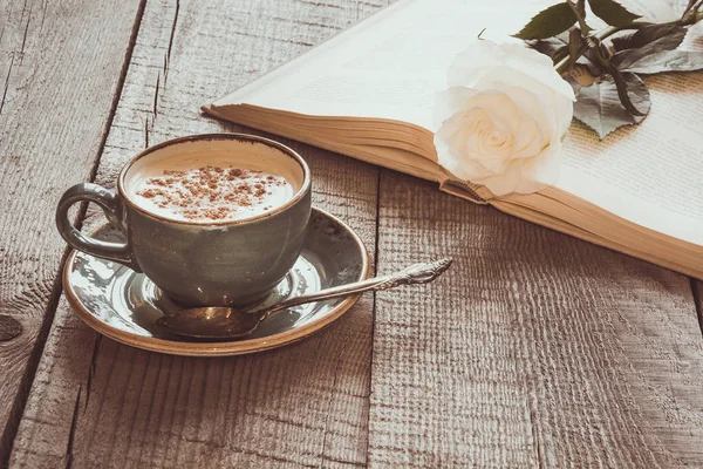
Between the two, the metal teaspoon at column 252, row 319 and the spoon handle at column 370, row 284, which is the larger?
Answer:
metal teaspoon
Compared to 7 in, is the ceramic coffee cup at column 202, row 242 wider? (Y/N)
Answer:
N
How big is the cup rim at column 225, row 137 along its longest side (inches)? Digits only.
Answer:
3.6
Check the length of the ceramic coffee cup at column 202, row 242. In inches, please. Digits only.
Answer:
4.5
